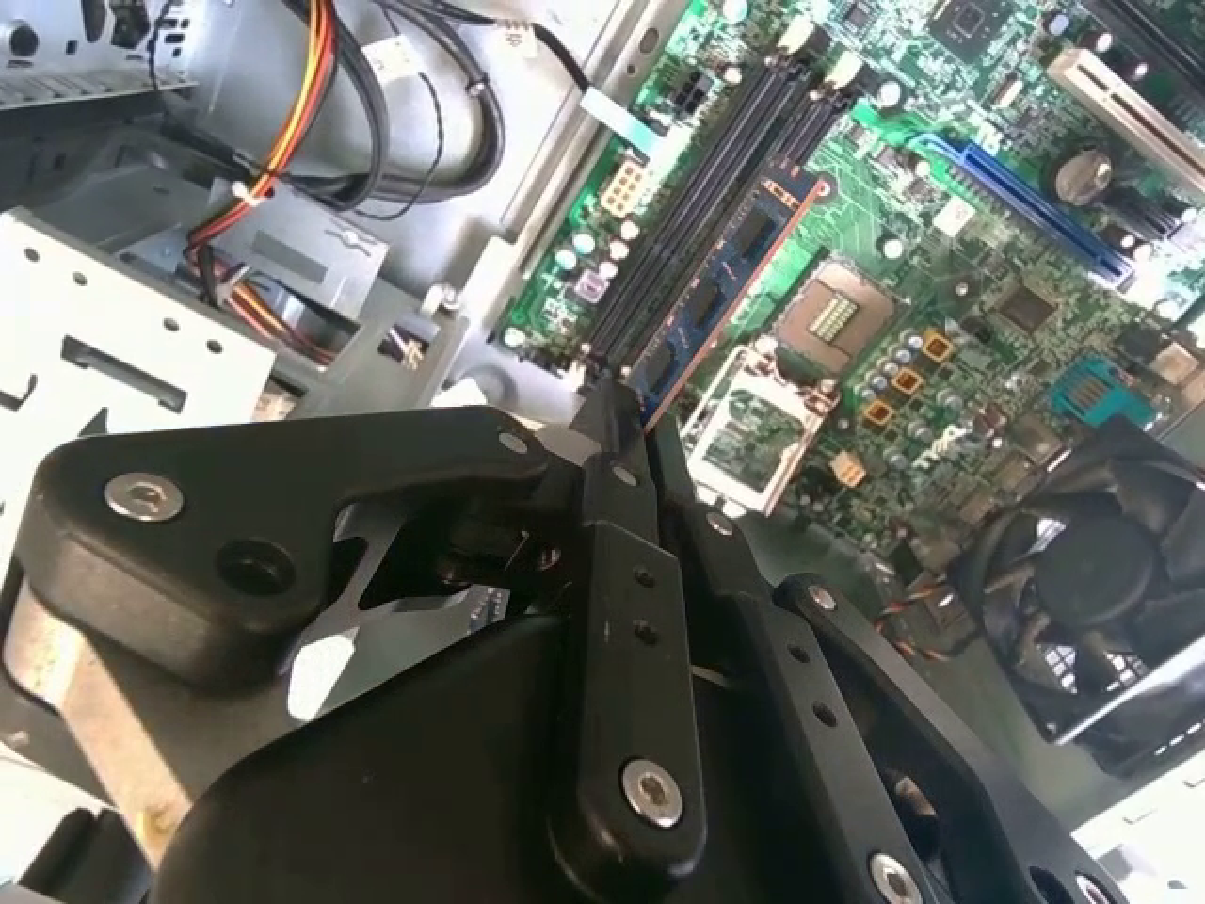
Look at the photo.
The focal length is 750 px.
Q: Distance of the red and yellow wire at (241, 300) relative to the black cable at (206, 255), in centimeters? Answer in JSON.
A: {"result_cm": 3.7}
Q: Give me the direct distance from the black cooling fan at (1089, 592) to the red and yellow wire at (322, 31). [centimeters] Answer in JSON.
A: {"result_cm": 32.0}
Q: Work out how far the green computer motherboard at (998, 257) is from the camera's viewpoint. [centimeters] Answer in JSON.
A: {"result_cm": 30.3}
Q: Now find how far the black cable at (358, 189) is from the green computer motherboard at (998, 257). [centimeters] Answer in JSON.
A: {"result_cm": 25.7}
